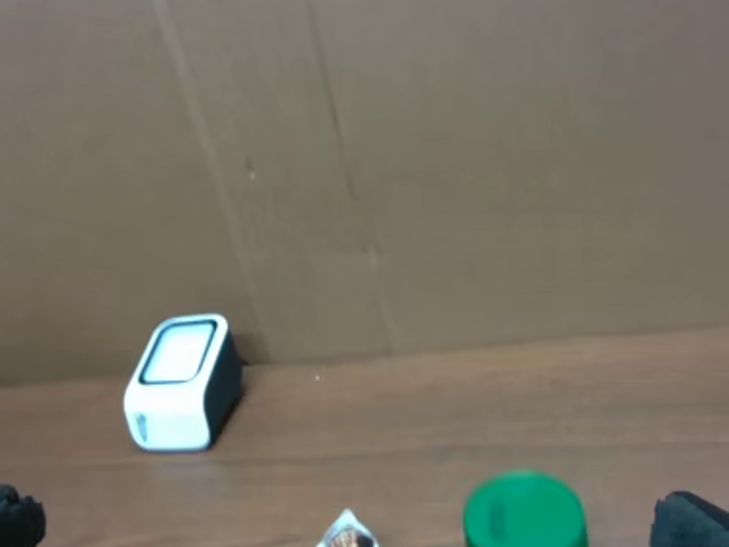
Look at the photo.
The distance between the camera and the point at x=530, y=60 comes out to 53.6 cm.
The range from the camera to the point at x=661, y=81 is 52.2 cm.
From the lens, the point at x=142, y=324 is about 75.2 cm away.
The depth at the point at x=485, y=192 is 59.2 cm.
